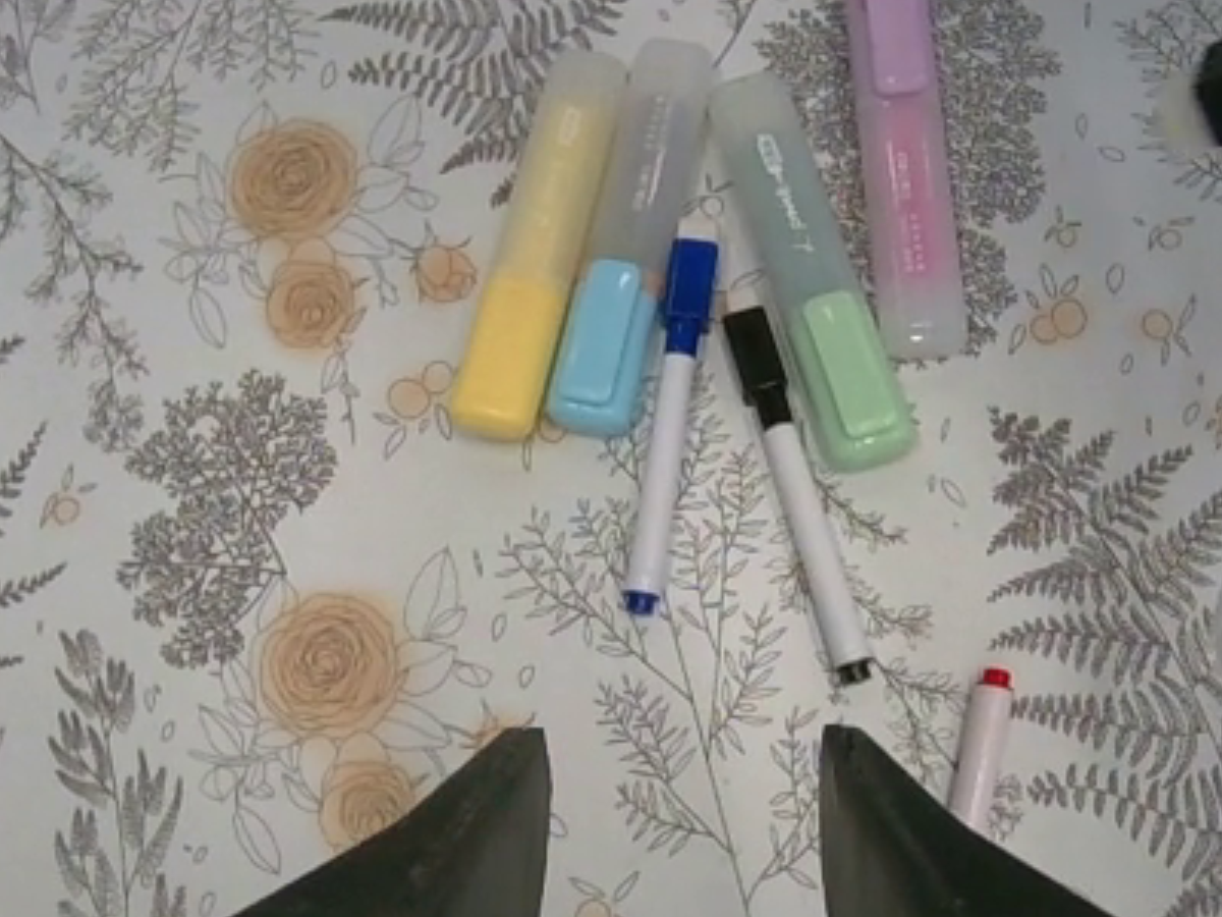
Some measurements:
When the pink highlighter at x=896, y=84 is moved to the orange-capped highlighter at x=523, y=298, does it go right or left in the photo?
left

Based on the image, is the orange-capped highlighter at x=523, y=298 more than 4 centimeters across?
no

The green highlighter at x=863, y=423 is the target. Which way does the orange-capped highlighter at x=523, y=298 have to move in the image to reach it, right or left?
right

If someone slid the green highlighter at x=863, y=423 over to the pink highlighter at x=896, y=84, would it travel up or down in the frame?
up

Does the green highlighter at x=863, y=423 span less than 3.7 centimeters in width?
yes

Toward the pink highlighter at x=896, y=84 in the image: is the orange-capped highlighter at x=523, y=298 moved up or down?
up

